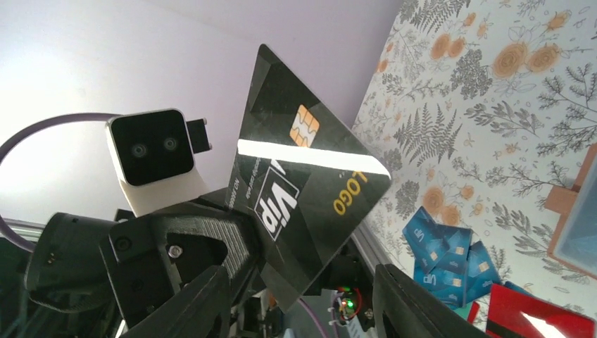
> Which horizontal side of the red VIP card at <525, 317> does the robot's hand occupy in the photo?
left
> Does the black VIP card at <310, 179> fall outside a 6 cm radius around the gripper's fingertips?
no
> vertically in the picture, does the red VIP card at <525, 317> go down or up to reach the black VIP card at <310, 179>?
up
